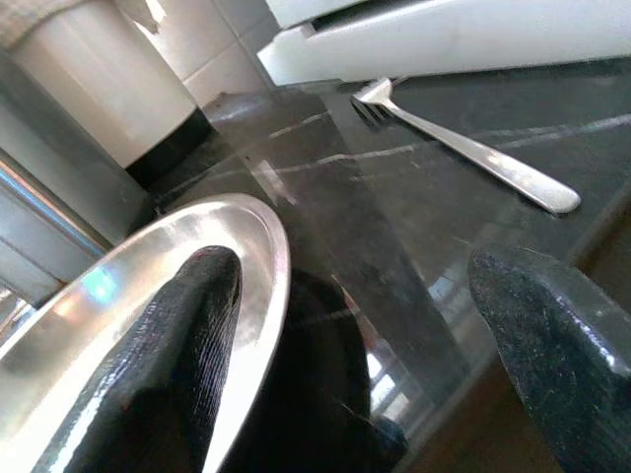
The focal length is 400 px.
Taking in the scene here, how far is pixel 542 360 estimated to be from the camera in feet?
0.238

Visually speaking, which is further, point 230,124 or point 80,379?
point 230,124

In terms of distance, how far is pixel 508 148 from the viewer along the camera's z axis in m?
0.176

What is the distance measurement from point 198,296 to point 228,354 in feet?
0.082

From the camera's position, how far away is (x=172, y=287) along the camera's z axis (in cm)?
7.8

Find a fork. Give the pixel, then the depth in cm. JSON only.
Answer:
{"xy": [463, 144], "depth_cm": 19.0}

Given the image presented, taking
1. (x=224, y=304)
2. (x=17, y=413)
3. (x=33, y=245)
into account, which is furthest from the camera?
(x=33, y=245)

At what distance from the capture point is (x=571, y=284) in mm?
71

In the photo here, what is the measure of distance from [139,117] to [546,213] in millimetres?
410

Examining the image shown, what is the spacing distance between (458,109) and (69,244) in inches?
11.35

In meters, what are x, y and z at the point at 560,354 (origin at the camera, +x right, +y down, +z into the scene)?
(0.042, 0.021, 0.067)

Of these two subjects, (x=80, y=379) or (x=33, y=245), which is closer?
(x=80, y=379)

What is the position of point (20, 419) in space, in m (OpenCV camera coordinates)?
(-0.152, 0.097, 0.204)

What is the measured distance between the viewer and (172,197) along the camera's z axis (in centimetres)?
38.0

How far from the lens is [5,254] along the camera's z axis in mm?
290

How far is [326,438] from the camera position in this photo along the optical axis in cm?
12.2

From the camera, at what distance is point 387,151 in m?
0.229
